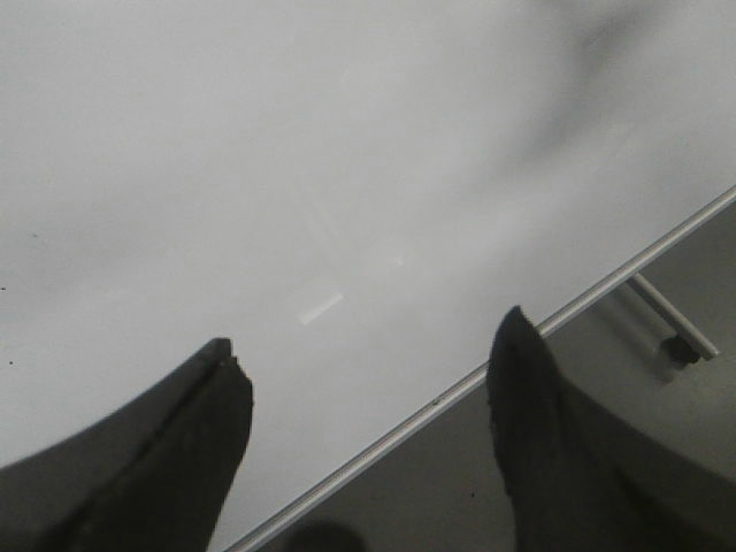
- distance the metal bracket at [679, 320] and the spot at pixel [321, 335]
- 113.6cm.
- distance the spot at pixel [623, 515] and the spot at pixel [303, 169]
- 29.0cm.
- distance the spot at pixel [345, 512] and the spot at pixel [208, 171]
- 95.7cm.
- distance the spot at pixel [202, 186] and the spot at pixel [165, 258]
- 4.5cm.
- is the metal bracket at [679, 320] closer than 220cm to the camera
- Yes.
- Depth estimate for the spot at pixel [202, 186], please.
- 31.3cm.
